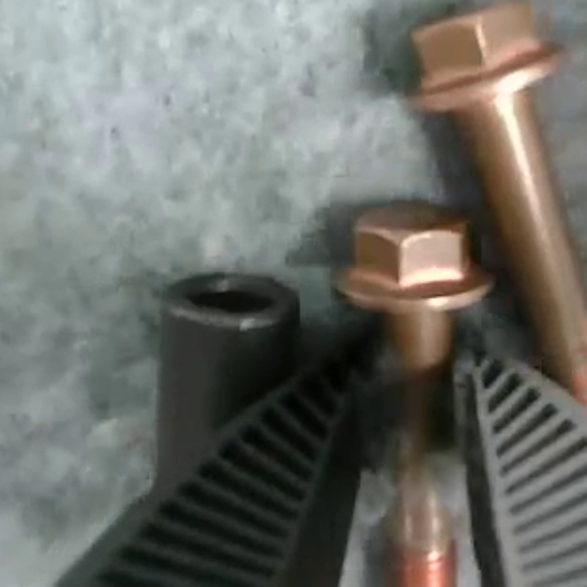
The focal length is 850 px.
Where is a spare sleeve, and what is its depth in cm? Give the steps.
Pixel: (218, 350)
Edges: (159, 380), (276, 383)
Size in the image = sqrt((276 - 159)^2 + (383 - 380)^2) = 117 px
Real size ≈ 1.5 cm
Depth = focal length * real size / size in the image = 850 * 1.5 / 117 = 10.9 cm
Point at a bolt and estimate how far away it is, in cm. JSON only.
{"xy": [414, 257], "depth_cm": 10.6}
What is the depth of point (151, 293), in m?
0.124
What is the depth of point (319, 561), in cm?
10.0
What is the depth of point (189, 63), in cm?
11.6
